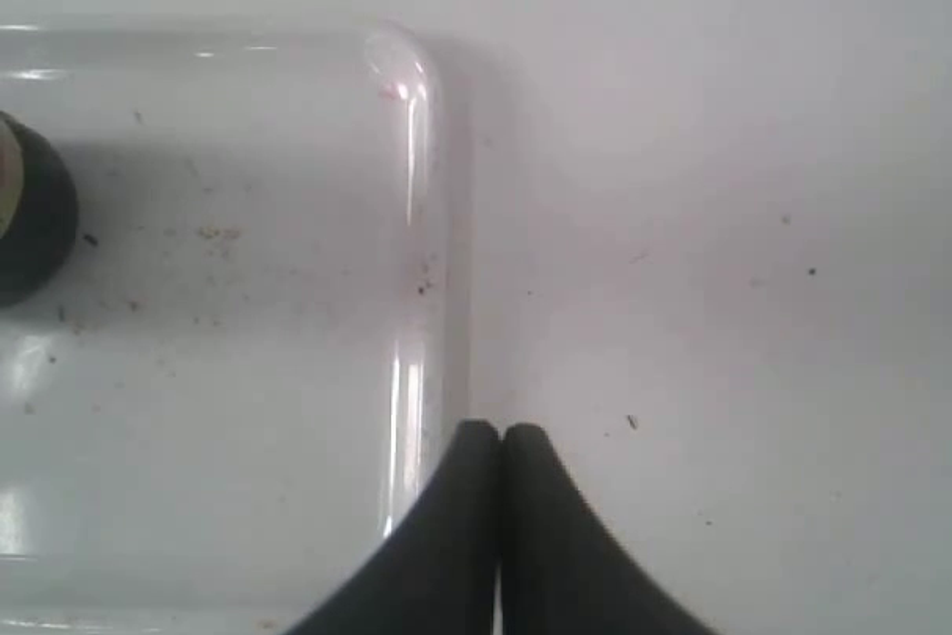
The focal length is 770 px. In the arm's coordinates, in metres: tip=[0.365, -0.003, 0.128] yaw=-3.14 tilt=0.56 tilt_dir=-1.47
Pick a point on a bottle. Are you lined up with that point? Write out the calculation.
Bottle: pixel (40, 211)
Spot straight below the gripper: (513, 466)
Offset right in the picture ~ -0.141 m
Offset up in the picture ~ 0.073 m
Picture right, in the arm's axes = (cos(yaw), sin(yaw)) = (cos(-3.14), sin(-3.14)) = (-1.000, -0.002)
Picture up, in the arm's axes = (-sin(yaw), cos(yaw)) = (0.002, -1.000)
Move = offset right * picture right + offset up * picture up = -0.141 * (-1.000, -0.002) + 0.073 * (0.002, -1.000) = (0.141, -0.073) m
Goal = tip + move = (0.365, -0.003) + (0.141, -0.073) = (0.506, -0.076) m
Length of the move = sqrt(0.141**2 + (-0.073)**2) = 0.159 m
Lined up (within 0.02 m)? 0.159 >= 0.02, so no
